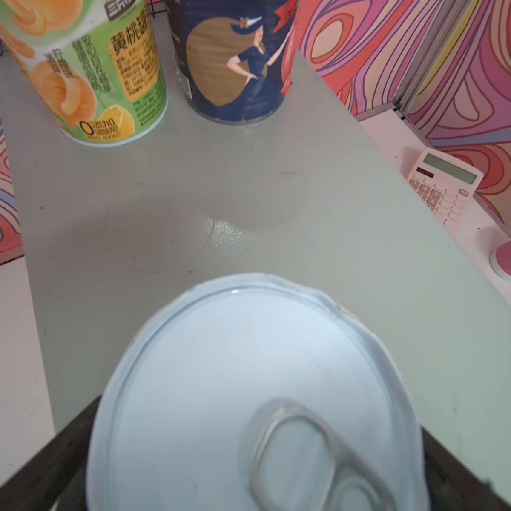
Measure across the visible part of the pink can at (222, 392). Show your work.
Actual size ≈ 8.5 cm
Edges: (104, 392), (406, 392)
Size in pixels = 406 - 104 = 302 px
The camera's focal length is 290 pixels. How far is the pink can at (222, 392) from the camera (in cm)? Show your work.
Depth = focal length × actual size / size in pixels = 290 × 8.5 / 302 = 8.2 cm
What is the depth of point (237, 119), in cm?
18.0
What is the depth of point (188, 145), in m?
0.179
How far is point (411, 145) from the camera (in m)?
0.640
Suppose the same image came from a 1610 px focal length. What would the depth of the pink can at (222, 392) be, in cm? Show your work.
Depth = focal length × actual size / size in pixels = 1610 × 8.5 / 302 = 45.3 cm
